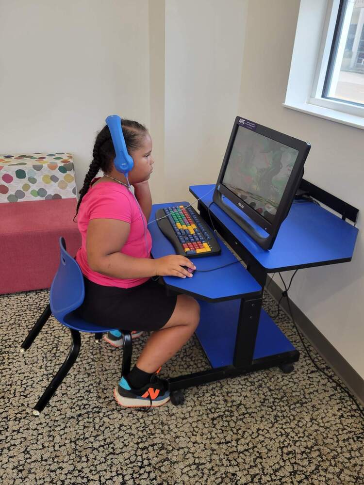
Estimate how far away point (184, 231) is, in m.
1.46
